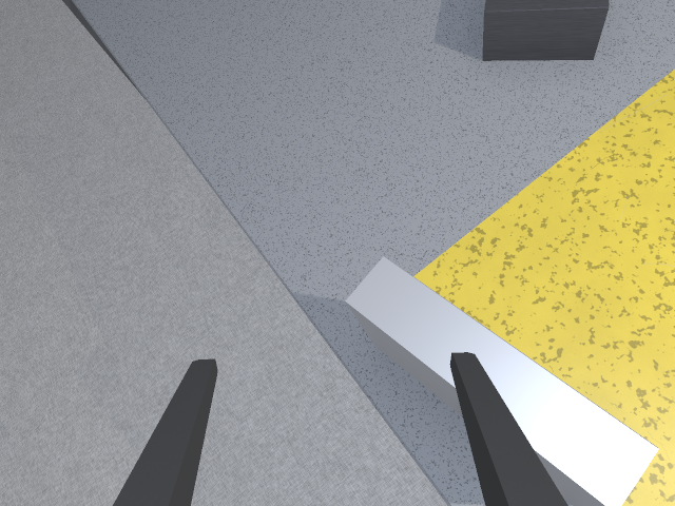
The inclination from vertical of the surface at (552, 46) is 0°.
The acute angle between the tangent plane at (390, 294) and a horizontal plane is 0°.
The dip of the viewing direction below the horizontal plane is 62°.
